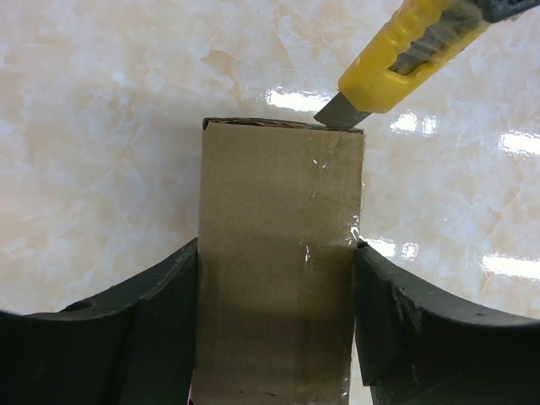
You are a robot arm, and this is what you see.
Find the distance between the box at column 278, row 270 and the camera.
around 121 mm

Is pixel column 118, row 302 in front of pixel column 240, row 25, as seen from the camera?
yes

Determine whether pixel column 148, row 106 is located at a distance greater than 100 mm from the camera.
yes

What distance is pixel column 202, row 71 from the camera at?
around 219 mm

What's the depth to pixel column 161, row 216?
around 218 mm

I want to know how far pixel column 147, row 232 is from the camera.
around 218 mm

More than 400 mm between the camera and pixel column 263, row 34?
no

